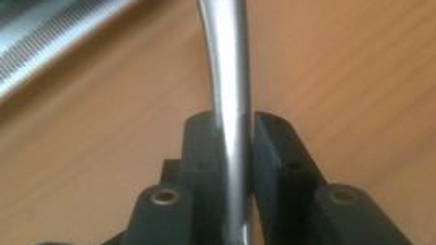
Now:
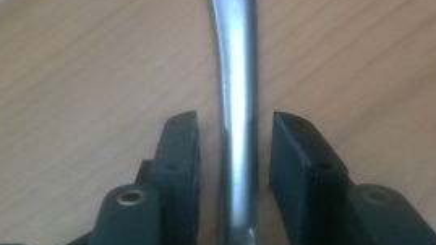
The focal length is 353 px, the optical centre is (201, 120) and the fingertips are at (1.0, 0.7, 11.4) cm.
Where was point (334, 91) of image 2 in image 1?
[356, 149]
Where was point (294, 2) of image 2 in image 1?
[319, 75]
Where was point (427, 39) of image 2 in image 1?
[432, 104]
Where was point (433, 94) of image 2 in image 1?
out of view
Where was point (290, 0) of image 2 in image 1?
[316, 74]
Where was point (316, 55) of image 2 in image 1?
[339, 120]
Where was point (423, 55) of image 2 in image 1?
[429, 118]
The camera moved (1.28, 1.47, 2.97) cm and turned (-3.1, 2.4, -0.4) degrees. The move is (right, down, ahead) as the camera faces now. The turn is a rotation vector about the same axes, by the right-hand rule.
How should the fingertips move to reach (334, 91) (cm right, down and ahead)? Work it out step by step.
Same point in image 1: (356, 149)
Lens distortion: small
Corrected for the turn = (356, 149) rotated by (3.1, -2.4, 0.4) degrees = (338, 131)
Parallax in y = 131 − 91 = 40 px
Pixels from centre = 131 − 120 = 11 px
Depth = (focal length × move down − pixels from centre × move ahead) ÷ parallax = (353 × 1.47 − 11 × 2.97) ÷ 40 = (518.91 − 32.67) ÷ 40 = 486.24 ÷ 40 = 12.2 cm
Right of the camera = (x − centre x) × depth ÷ focal length = (334 − 201) × 12.2 ÷ 353 = 4.6 cm
Down from the camera = (y − centre y) × depth ÷ focal length = (91 − 120) × 12.2 ÷ 353 = -1.0 cm
Offset = (right, down, depth) − fingertips = (4.6, -1.0, 12.2) − (1.0, 0.7, 11.4) = (3.6, -1.7, 0.8) cm
Between the fingers? maybe
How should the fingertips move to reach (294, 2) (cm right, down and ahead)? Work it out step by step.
Same point in image 1: (319, 75)
Lens distortion: small
Corrected for the turn = (319, 75) rotated by (3.1, -2.4, 0.4) degrees = (304, 57)
Parallax in y = 57 − 2 = 55 px
Pixels from centre = 57 − 120 = -63 px
Depth = (focal length × move down − pixels from centre × move ahead) ÷ parallax = (353 × 1.47 − (-63) × 2.97) ÷ 55 = (518.91 − (-187.11)) ÷ 55 = 706.02 ÷ 55 = 12.8 cm
Right of the camera = (x − centre x) × depth ÷ focal length = (294 − 201) × 12.8 ÷ 353 = 3.4 cm
Down from the camera = (y − centre y) × depth ÷ focal length = (2 − 120) × 12.8 ÷ 353 = -4.3 cm
Offset = (right, down, depth) − fingertips = (3.4, -4.3, 12.8) − (1.0, 0.7, 11.4) = (2.4, -5.0, 1.4) cm
Between the fingers? no
